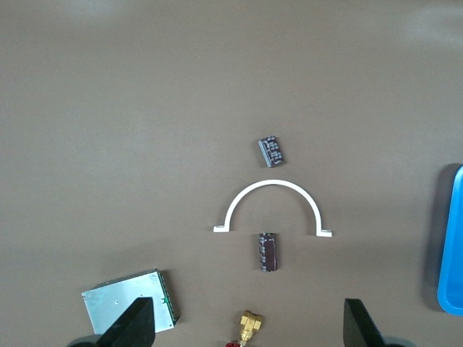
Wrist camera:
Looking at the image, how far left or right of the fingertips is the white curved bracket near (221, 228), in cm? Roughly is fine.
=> Measured sideways from the fingers, the position of the white curved bracket near (221, 228) is 7 cm to the left.
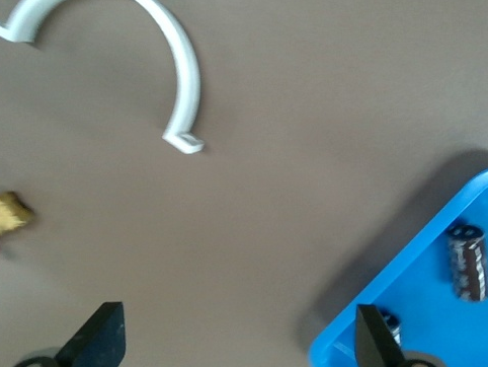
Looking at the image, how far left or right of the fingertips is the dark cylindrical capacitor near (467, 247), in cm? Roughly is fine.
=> Measured sideways from the fingers, the position of the dark cylindrical capacitor near (467, 247) is 18 cm to the right.
